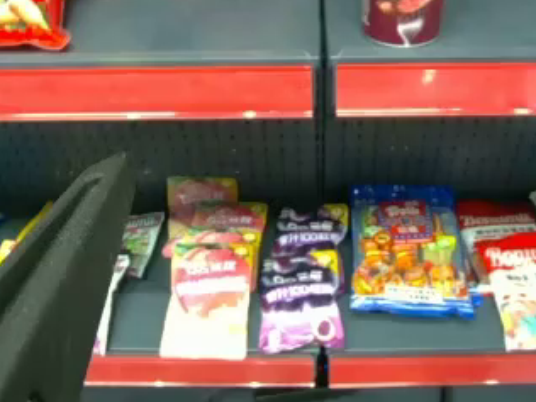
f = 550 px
Q: What would you say the width of the flat purple sachet near x=299, y=282 is in centimeters? A rough figure will do. Tell me briefly.
A: Just about 11 cm.
Q: Quick one: is the blue many-coloured sweet pack under 7 cm wide? Write 1 for yes and 0 for no.
A: 0
Q: How far into the scene is the pink sachet near x=214, y=285, counting from the camera in centimeters? A rough figure will do. Tell me briefly.
A: Around 73 cm.
